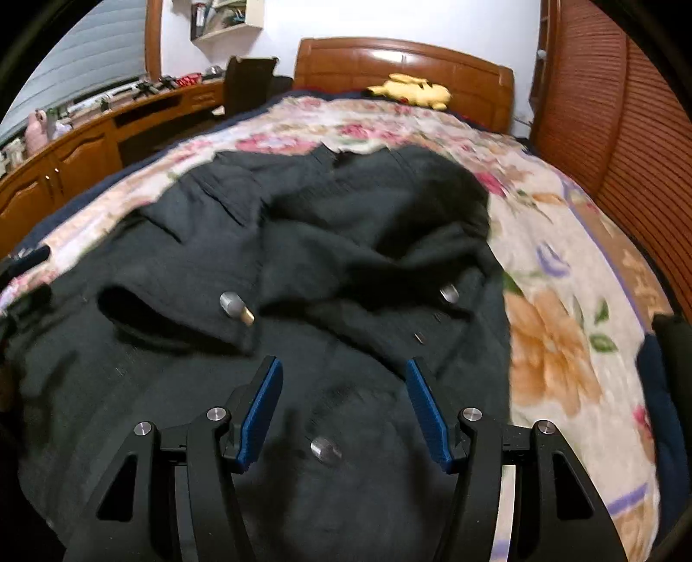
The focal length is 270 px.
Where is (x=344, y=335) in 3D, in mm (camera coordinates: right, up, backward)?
(0, -29, -178)

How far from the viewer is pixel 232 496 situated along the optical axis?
0.154 ft

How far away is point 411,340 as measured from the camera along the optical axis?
0.171 metres

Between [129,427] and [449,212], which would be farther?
[449,212]

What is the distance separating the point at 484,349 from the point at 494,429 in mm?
108

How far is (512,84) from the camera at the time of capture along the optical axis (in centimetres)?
120.8

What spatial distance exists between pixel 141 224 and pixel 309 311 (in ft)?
0.924

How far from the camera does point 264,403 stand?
0.086 metres

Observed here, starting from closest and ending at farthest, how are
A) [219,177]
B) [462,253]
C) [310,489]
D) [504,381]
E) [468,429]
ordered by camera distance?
[468,429] < [310,489] < [504,381] < [462,253] < [219,177]

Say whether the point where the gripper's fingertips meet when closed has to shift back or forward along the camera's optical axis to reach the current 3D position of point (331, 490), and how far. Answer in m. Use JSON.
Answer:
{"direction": "back", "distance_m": 0.023}

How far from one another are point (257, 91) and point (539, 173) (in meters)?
1.401

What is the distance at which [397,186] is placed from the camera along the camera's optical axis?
0.673 feet

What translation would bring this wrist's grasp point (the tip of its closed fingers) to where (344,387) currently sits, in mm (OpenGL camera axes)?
(-1, -19, -23)

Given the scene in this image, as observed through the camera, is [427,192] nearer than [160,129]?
Yes

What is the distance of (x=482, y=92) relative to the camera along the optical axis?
4.262 ft

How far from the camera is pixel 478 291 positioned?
193mm

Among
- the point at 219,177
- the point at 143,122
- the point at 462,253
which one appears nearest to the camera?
the point at 462,253

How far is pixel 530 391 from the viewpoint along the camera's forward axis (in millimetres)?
161

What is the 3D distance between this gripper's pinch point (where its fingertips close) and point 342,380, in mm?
31

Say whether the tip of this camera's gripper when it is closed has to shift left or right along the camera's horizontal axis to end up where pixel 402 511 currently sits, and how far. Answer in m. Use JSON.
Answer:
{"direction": "right", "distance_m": 0.027}

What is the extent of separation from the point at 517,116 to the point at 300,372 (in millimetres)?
2105

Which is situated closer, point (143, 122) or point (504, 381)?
point (504, 381)

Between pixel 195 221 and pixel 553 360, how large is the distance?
390 millimetres

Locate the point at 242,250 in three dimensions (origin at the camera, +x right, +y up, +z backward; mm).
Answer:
(-81, 31, -209)

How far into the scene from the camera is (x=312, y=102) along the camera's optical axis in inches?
43.29

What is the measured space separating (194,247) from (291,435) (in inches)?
6.54

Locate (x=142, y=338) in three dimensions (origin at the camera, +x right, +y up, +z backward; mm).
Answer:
(-141, -34, -154)
